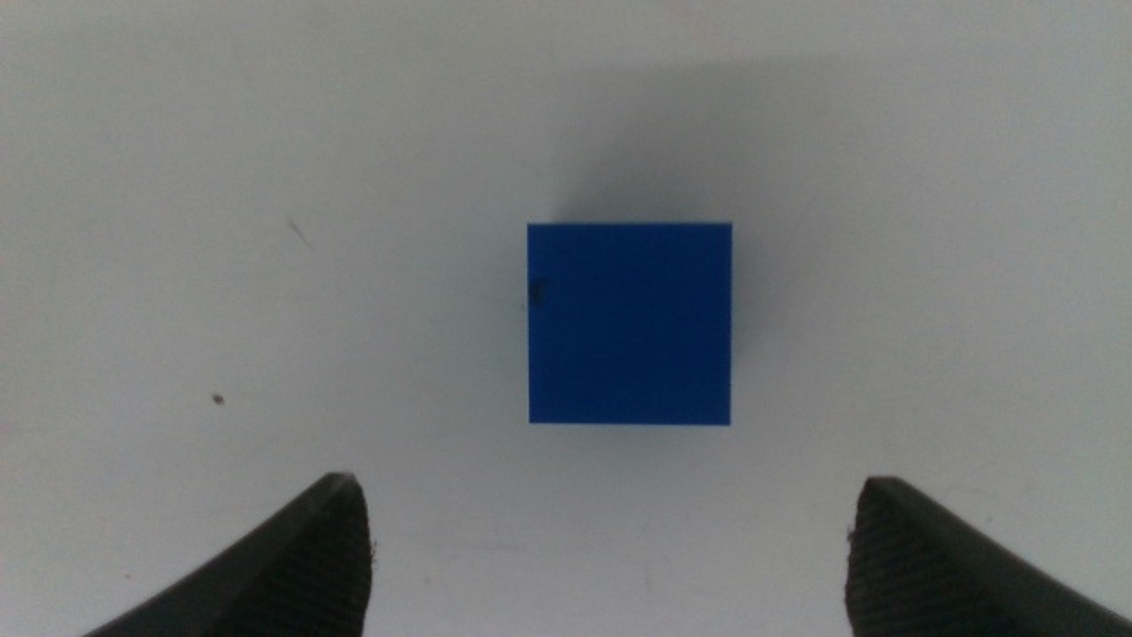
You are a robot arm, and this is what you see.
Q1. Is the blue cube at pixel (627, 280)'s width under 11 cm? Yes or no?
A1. Yes.

